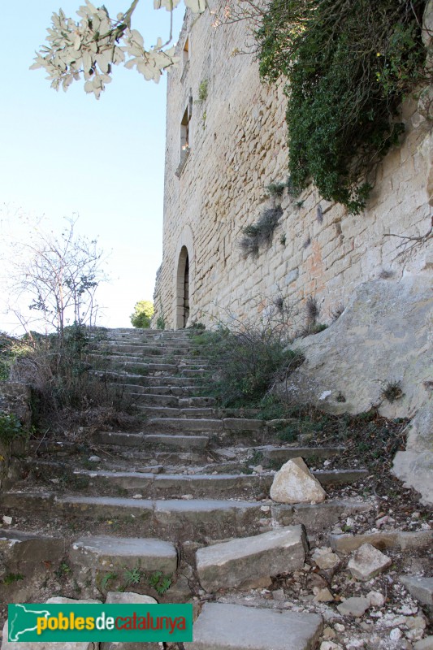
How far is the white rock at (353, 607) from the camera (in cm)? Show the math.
Endpoints: (337, 607), (370, 605)
Real span ≈ 13.5 cm
Span in pixels = sqrt((370 - 337)^2 + (607 - 605)^2) = 33 px
Focal length ≈ 470 px
Depth = focal length * real span / span in pixels = 470 * 13.5 / 33 = 192.3 cm
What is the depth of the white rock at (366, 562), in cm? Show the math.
Endpoints: (355, 551), (384, 570)
Real span ≈ 15.3 cm
Span in pixels = sqrt((384 - 355)^2 + (570 - 551)^2) = 35 px
Depth = focal length * real span / span in pixels = 470 * 15.3 / 35 = 205.5 cm
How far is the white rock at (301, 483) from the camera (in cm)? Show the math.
Endpoints: (269, 493), (326, 493)
Real span ≈ 31.6 cm
Span in pixels = 326 - 269 = 57 px
Depth = focal length * real span / span in pixels = 470 * 31.6 / 57 = 260.6 cm
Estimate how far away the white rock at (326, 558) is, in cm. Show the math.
Endpoints: (311, 558), (340, 558)
Real span ≈ 13.0 cm
Span in pixels = 340 - 311 = 29 px
Depth = focal length * real span / span in pixels = 470 * 13.0 / 29 = 210.7 cm
